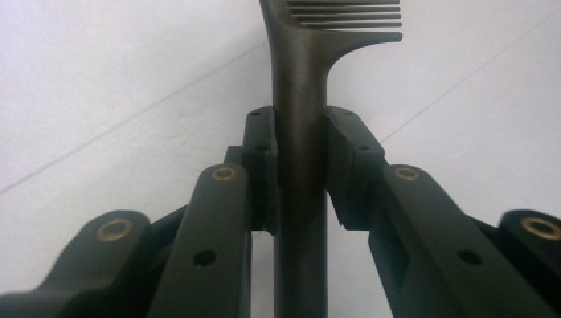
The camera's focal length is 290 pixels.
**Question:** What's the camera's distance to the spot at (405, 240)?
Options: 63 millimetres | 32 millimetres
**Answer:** 63 millimetres

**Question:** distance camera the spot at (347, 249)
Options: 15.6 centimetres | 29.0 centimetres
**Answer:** 15.6 centimetres

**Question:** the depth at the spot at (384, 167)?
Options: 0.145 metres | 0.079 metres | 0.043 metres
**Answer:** 0.079 metres

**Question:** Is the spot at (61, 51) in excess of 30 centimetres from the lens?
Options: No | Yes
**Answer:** No

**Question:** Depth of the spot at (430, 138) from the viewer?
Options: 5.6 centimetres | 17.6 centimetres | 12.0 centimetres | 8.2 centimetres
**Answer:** 17.6 centimetres

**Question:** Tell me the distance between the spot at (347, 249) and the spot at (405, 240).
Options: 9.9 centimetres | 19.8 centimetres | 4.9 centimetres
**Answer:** 9.9 centimetres

